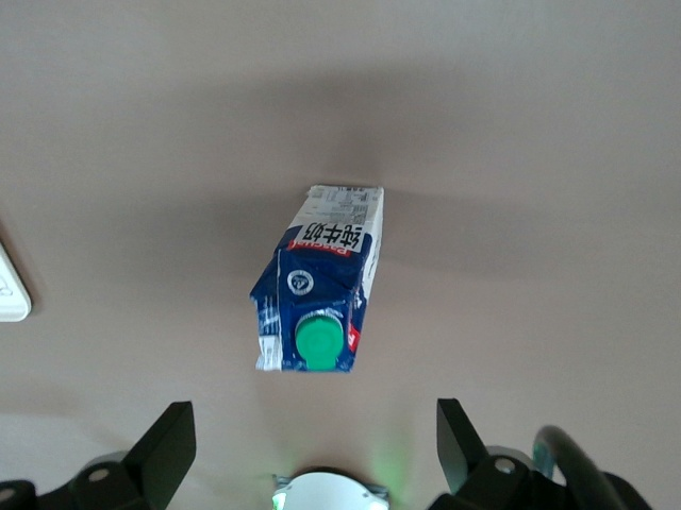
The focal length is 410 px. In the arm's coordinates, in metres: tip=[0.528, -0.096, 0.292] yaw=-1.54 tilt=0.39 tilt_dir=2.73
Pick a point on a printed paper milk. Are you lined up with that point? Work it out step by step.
Printed paper milk: at (317, 278)
Where the gripper would land: (365, 236)
Gap right in the picture ≈ -0.025 m
Gap up in the picture ≈ -0.008 m
Picture right, in the arm's axes = (cos(yaw), sin(yaw)) = (cos(-1.54), sin(-1.54)) = (0.031, -1.000)
Picture up, in the arm's axes = (-sin(yaw), cos(yaw)) = (1.000, 0.031)
Move = gap right · picture right + gap up · picture up = -0.025 · (0.031, -1.000) + (-0.008) · (1.000, 0.031) = (-0.009, 0.025) m
Target = tip + move = (0.528, -0.096) + (-0.009, 0.025) = (0.519, -0.071) m
Length of the move = √((-0.009)² + 0.025²) = 0.027 m
Lined up (within 0.02 m)? 0.027 ≥ 0.02, so no
